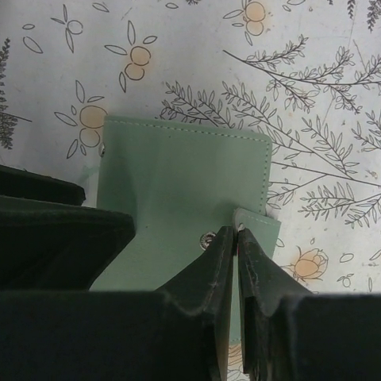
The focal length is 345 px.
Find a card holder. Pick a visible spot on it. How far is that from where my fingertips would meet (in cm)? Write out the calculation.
Where the fingertips would meet: at (235, 236), depth: about 14.9 cm
Card holder: at (175, 183), depth: about 15.9 cm
Ahead = object depth - fingertip depth = 15.9 - 14.9 = 1.0 cm
Right of the fingertips: about -2.8 cm
Down from the fingertips: about -2.3 cm
Straight-line distance = sqrt(ahead^2 + right^2 + down^2) = sqrt(1.0^2 + (-2.8)^2 + (-2.3)^2) = 3.8 cm
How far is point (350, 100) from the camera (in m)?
0.18
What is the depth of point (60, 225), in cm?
10.8
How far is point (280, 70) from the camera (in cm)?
17.5
